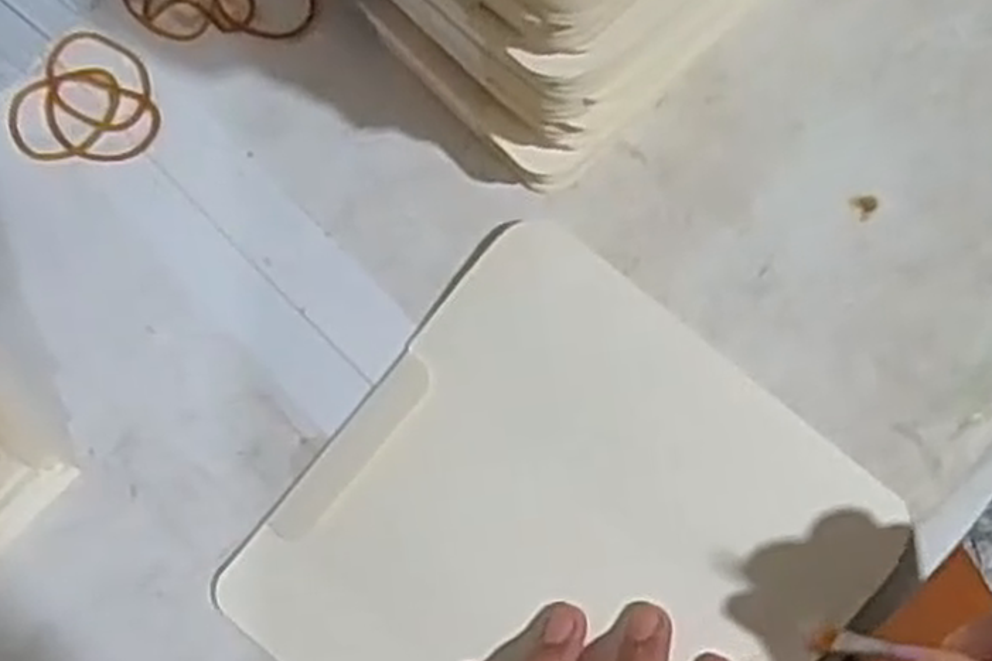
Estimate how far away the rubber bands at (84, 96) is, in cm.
37.6
